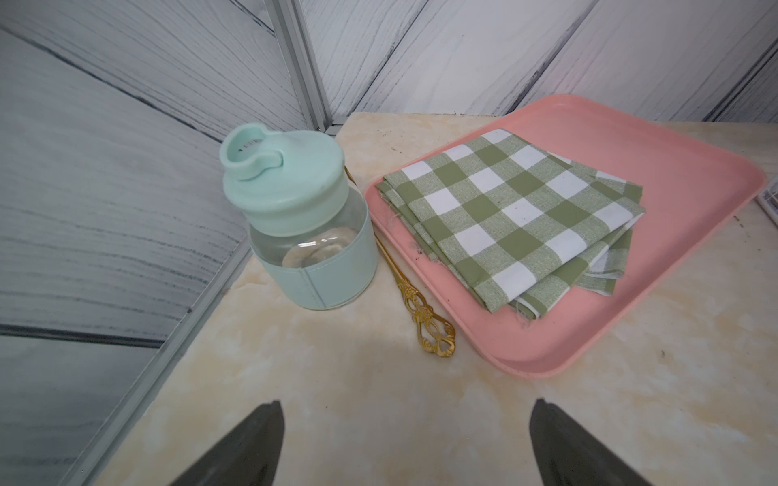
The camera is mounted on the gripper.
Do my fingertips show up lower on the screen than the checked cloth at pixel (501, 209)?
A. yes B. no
A.
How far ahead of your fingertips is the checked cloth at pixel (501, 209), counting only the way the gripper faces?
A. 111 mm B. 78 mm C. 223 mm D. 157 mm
D.
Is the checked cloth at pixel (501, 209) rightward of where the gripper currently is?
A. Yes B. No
A.
